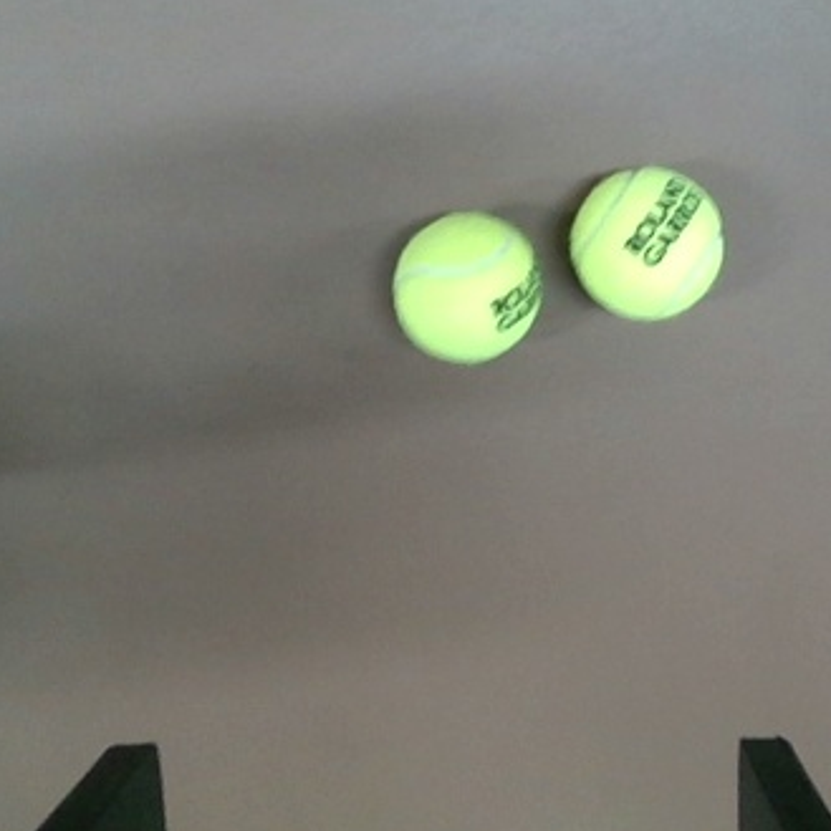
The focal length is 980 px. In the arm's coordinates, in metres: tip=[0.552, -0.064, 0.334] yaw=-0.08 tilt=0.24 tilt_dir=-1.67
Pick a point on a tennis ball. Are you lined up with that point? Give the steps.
Tennis ball: pixel (468, 286)
Where the gripper would land: (485, 310)
Gap right in the picture ≈ -0.007 m
Gap up in the picture ≈ 0.011 m
Picture right, in the arm's axes = (cos(yaw), sin(yaw)) = (cos(-0.08), sin(-0.08)) = (0.997, -0.080)
Picture up, in the arm's axes = (-sin(yaw), cos(yaw)) = (0.080, 0.997)
Move = gap right * picture right + gap up * picture up = -0.007 * (0.997, -0.080) + 0.011 * (0.080, 0.997) = (-0.006, 0.012) m
Target = tip + move = (0.552, -0.064) + (-0.006, 0.012) = (0.546, -0.052) m
Length of the move = sqrt((-0.006)^2 + 0.012^2) = 0.013 m
Lined up (within 0.02 m)? 0.013 < 0.02, so yes
